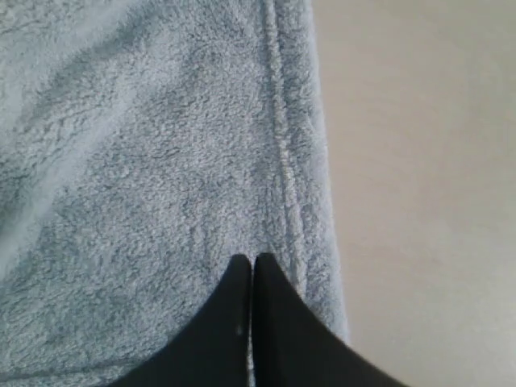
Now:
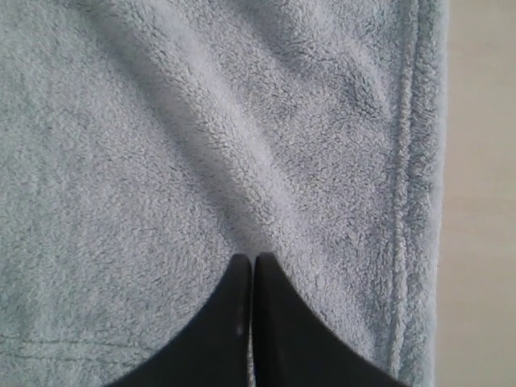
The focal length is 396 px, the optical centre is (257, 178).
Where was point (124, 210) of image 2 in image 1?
out of view
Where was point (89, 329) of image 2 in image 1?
out of view
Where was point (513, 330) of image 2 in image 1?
out of view
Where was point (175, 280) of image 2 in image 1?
out of view
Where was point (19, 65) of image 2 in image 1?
out of view
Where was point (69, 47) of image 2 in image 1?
out of view
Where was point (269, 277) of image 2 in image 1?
on the gripper
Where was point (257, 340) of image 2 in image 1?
on the gripper
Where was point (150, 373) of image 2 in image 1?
on the gripper
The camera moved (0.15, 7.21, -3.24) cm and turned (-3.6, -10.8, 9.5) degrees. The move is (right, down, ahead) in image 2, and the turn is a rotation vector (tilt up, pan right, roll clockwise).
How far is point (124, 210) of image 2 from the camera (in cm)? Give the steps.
Same point in image 1: out of view, so can't triangulate
Estimated depth: about 18.2 cm
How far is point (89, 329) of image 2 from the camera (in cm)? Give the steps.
Same point in image 1: out of view, so can't triangulate
Estimated depth: about 17.9 cm
